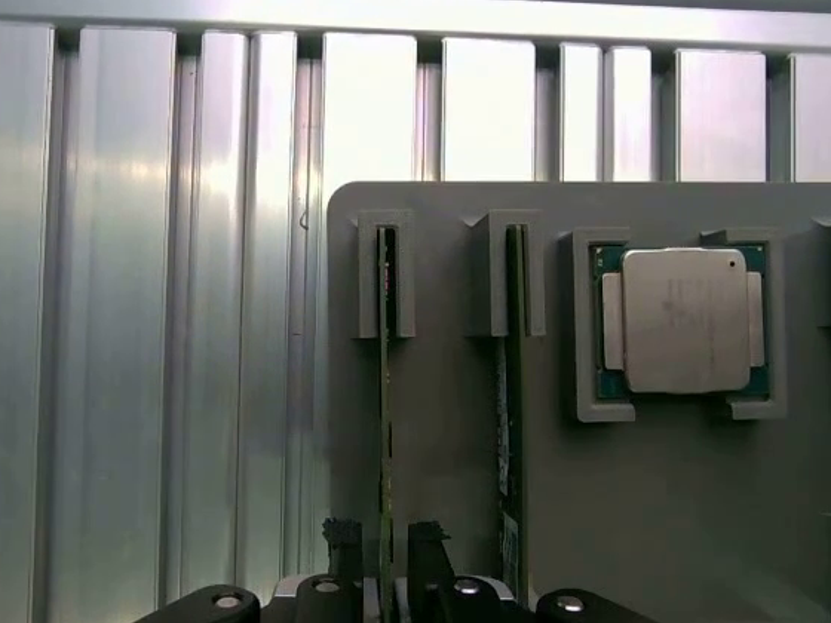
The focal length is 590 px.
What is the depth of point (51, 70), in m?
0.189
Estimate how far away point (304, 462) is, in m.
0.188
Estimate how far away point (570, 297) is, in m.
0.177
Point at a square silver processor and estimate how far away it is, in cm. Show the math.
Position in the image: (686, 303)
Opposite edges: (684, 248), (688, 393)
Span in pixels = sqrt((688 - 684)**2 + (393 - 248)**2) = 145 px
True span ~ 4.3 cm
Depth = focal length * true span / span in pixels = 590 * 4.3 / 145 = 17.5 cm
